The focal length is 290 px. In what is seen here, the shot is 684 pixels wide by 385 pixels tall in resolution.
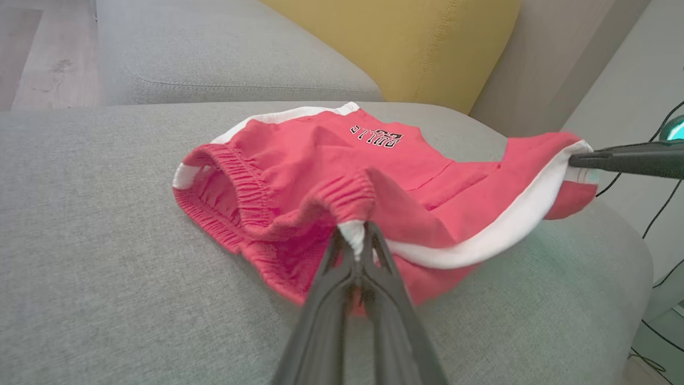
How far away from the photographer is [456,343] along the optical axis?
180 mm

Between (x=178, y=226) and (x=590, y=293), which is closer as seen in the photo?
(x=178, y=226)

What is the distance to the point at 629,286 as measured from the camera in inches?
11.34

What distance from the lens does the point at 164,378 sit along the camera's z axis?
13.0cm

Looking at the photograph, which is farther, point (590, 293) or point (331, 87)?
point (331, 87)

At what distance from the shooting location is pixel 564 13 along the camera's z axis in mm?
695

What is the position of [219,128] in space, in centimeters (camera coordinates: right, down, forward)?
(-12.7, -6.7, 31.2)

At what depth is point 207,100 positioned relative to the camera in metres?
0.511

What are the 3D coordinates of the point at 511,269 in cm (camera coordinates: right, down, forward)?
(15.2, 6.9, 24.8)

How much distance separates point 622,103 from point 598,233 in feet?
2.368

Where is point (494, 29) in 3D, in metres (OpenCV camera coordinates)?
(0.386, -0.415, 0.727)

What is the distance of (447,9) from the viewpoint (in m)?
0.652

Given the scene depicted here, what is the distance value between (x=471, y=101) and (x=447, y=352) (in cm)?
86.5

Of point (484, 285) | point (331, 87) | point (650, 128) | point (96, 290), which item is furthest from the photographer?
point (650, 128)

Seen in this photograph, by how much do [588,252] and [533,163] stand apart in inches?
6.64

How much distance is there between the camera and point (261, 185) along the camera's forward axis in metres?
0.174

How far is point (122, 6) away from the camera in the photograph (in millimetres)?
710

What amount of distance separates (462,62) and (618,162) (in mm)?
613

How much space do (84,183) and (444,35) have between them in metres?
0.729

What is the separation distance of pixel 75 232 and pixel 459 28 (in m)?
0.775

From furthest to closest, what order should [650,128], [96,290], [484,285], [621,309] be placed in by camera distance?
[650,128]
[621,309]
[484,285]
[96,290]

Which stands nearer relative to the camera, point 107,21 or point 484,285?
point 484,285

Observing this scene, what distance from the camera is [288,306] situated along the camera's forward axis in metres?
0.170
